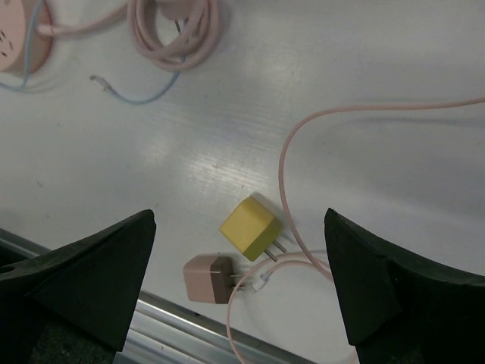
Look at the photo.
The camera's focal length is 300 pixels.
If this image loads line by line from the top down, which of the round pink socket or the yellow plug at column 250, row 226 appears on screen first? the round pink socket
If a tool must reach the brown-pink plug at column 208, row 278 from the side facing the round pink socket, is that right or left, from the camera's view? left
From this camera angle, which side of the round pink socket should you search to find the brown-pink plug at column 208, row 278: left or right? right
